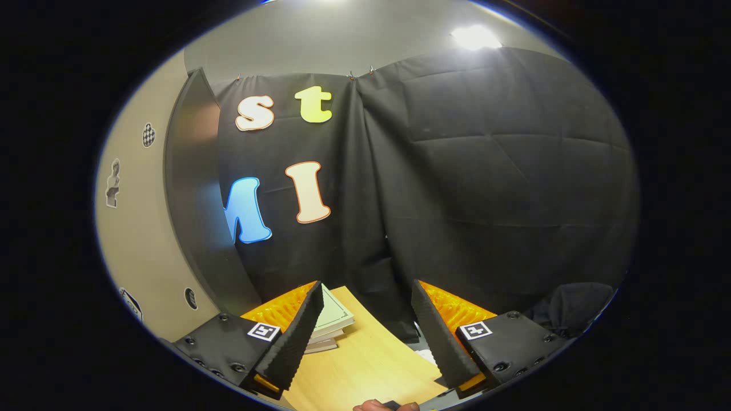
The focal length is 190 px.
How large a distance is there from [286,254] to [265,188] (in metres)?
0.354

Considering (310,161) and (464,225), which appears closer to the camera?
(464,225)

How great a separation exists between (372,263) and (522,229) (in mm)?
738

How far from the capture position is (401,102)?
696mm

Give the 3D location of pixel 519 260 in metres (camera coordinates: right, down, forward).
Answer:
(0.589, 0.222, 0.496)

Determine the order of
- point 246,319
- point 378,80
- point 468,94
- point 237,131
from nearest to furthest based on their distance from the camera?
point 246,319
point 468,94
point 237,131
point 378,80

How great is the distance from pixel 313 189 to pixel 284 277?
19.94 inches

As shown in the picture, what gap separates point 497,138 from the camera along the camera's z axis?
481mm

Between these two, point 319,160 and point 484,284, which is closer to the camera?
point 484,284

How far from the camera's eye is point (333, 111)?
83.4cm

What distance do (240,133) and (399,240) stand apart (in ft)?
2.988

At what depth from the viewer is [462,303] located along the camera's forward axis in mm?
95

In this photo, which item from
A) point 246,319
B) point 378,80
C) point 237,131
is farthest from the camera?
point 378,80

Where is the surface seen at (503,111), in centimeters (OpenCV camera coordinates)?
(50.2, -40.7, 43.0)

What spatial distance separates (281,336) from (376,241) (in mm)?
848

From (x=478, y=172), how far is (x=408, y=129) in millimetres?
354

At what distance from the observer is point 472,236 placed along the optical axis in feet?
2.021

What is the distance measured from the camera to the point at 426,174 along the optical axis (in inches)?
27.49

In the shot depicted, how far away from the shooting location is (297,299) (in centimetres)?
11.0

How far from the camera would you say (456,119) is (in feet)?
1.846

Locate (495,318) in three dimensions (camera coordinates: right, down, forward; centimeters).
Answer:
(7.0, 6.7, 6.4)

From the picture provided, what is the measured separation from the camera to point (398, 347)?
0.438m

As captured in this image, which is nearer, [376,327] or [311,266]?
[376,327]
